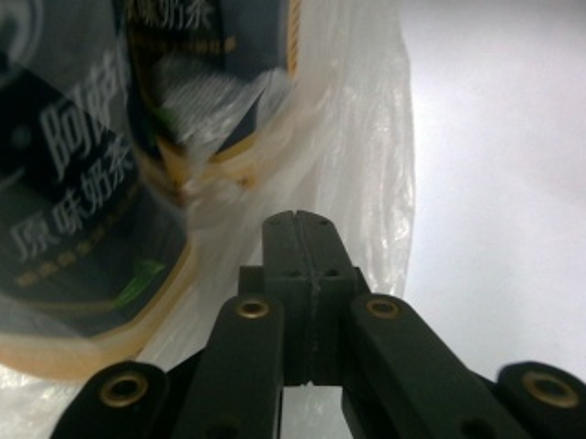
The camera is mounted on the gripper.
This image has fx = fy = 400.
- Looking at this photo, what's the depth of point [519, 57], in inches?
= 7.3
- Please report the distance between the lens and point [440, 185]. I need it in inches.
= 5.8
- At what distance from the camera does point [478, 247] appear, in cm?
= 13.7
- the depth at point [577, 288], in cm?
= 13.4
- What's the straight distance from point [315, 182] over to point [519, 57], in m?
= 0.125
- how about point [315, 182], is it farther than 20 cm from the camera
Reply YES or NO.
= NO.
